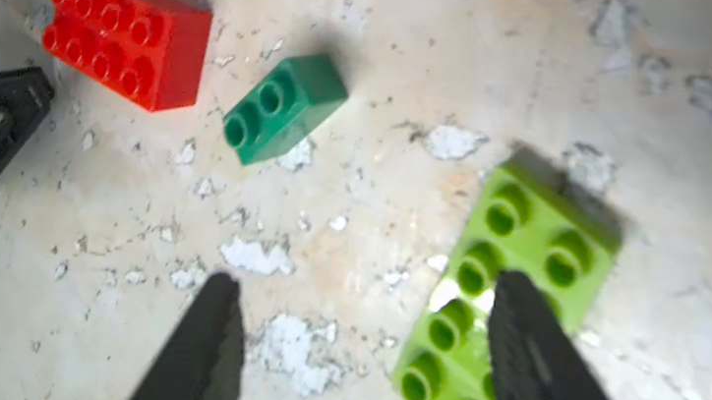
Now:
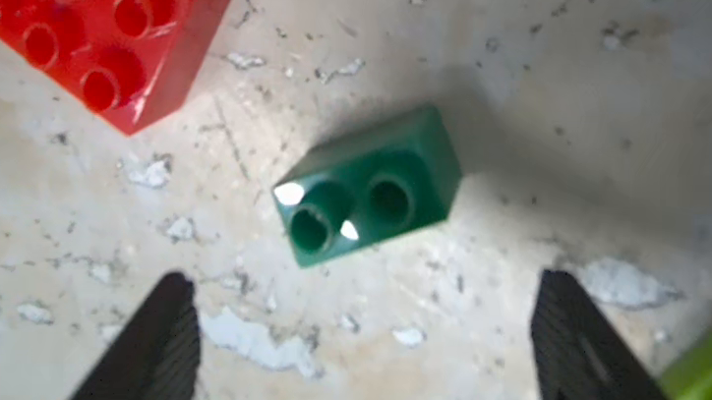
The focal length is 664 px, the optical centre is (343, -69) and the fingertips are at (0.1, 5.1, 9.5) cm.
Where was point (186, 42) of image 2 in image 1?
[180, 49]
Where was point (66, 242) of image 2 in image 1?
[146, 219]
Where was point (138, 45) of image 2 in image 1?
[148, 51]
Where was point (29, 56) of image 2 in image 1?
[95, 75]
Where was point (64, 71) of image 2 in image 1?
[115, 81]
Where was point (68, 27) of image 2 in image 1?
[116, 53]
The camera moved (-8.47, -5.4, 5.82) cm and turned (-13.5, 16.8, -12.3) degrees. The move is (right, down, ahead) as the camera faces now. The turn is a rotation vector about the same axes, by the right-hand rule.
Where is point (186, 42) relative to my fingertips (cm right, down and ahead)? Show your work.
Same point in image 1: (180, 49)
Lens distortion: small
With the camera's turn undone = (180, 49) rotated by (13.5, -16.8, 12.3) degrees = (-54, -168)
Shift in x = -54 - 186 = -240 px
Pixels from centre = -54 - 343 = -397 px
Depth = (focal length * move right - pixels from centre * move ahead) / shift = (664 * (-8.47) - (-397) * 5.82) / (-240) = (-5624.08 - (-2310.54)) / (-240) = -3313.54 / (-240) = 13.8 cm
Right of the camera = (x - centre x) * depth / focal length = (186 - 343) * 13.8 / 664 = -3.3 cm
Down from the camera = (y - centre y) * depth / focal length = (42 - (-69)) * 13.8 / 664 = 2.3 cm
Offset = (right, down, depth) - fingertips = (-3.3, 2.3, 13.8) - (0.1, 5.1, 9.5) = (-3.4, -2.8, 4.3) cm
Between the fingers? no
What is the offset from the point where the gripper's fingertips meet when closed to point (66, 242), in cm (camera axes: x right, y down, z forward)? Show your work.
Same point in image 1: (146, 219)
Lens distortion: small
With the camera's turn undone = (146, 219) rotated by (13.5, -16.8, 12.3) degrees = (-118, 4)
Shift in y = 4 - 242 = -238 px
Pixels from centre = 4 - (-69) = 73 px
Depth = (focal length * move down - pixels from centre * move ahead) / shift = (664 * (-5.4) - 73 * 5.82) / (-238) = (-3585.6 - 424.86) / (-238) = -4010.46 / (-238) = 16.9 cm
Right of the camera ≈ -7.1 cm
Down from the camera ≈ 7.4 cm
Offset = (right, down, depth) - fingertips = (-7.1, 7.4, 16.9) - (0.1, 5.1, 9.5) = (-7.2, 2.3, 7.4) cm
Between the fingers? no
